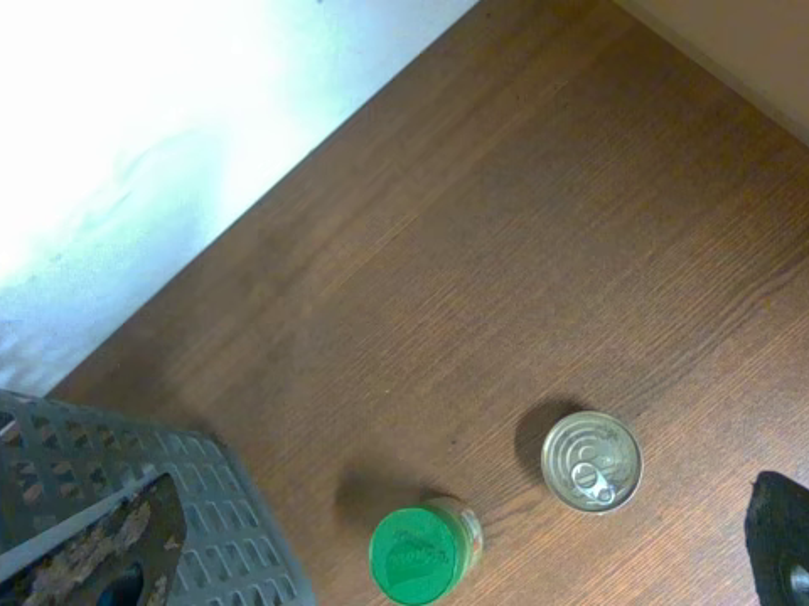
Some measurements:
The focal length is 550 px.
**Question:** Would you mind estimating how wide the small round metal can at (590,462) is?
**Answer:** 73 millimetres.

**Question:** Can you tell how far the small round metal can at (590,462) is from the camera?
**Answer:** 416 millimetres.

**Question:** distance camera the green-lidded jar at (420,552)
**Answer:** 379 millimetres.

